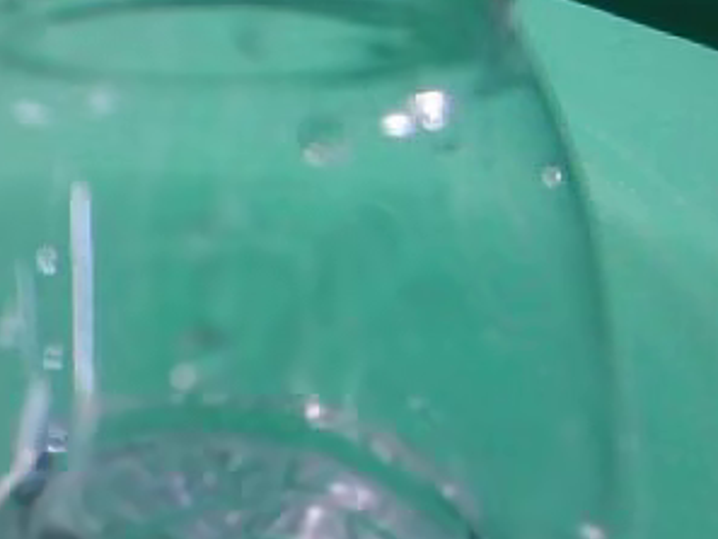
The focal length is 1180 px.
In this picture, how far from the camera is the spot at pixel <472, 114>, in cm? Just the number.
40.0
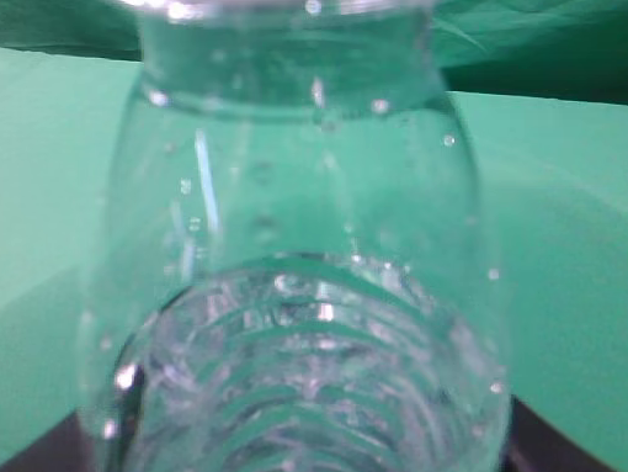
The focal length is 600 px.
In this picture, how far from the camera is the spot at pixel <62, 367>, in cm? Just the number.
23.8
